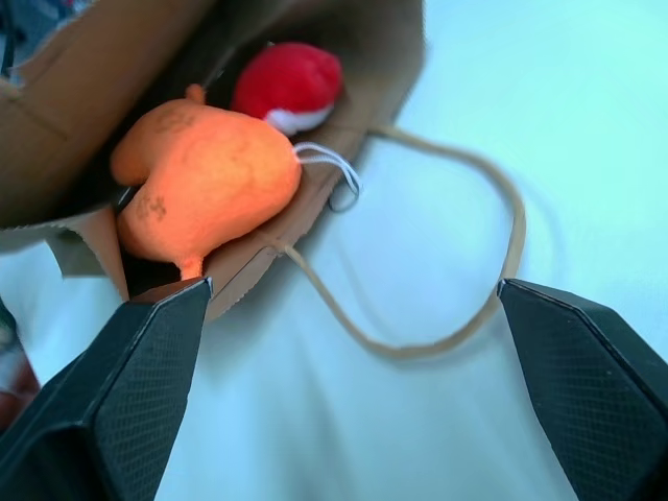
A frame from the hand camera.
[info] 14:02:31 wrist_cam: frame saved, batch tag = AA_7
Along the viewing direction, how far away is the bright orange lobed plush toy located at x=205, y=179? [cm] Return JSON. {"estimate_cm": 16.3}
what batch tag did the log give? the batch tag was AA_7.
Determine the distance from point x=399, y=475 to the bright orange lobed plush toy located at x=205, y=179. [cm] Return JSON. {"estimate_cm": 12.8}
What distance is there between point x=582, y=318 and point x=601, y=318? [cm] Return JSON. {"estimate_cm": 0.3}
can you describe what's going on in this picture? an open brown bag is lying on its side on a pale surface, with a rounded orange thing and a smaller red and white one inside. two dark gripper fingers reach in from the bottom corners, and the far left edge is dark and blurry.
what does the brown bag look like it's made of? it looks like brown paper.
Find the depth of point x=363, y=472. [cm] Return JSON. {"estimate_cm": 14.1}
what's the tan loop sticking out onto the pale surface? it's a handle attached to the open bag.
